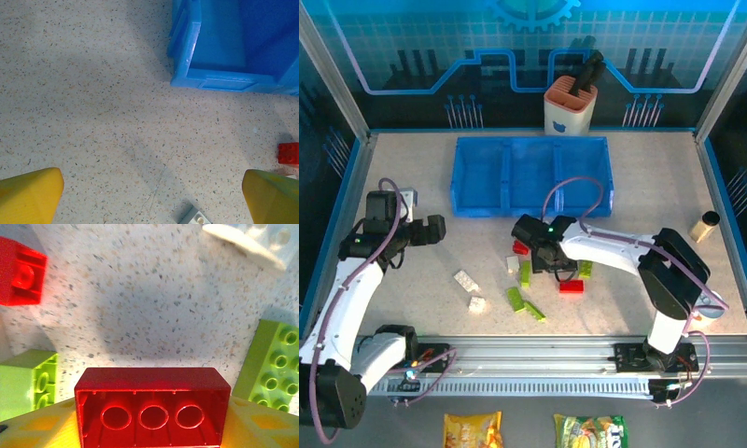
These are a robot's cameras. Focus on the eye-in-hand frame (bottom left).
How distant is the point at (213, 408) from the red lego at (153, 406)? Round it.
Going straight from the red lego at (153, 406) to the point at (213, 408) covers 3 cm.
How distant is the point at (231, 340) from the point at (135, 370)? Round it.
Going straight from the point at (135, 370) to the point at (231, 340) covers 8 cm.
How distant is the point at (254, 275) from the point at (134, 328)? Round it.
Going straight from the point at (134, 328) to the point at (254, 275) covers 9 cm.
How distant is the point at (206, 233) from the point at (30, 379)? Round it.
Going straight from the point at (30, 379) to the point at (206, 233) covers 14 cm.
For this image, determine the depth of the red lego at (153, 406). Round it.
The estimated depth of the red lego at (153, 406) from the camera is 8 cm.
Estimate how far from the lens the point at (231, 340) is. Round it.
The depth of the point at (231, 340) is 14 cm.
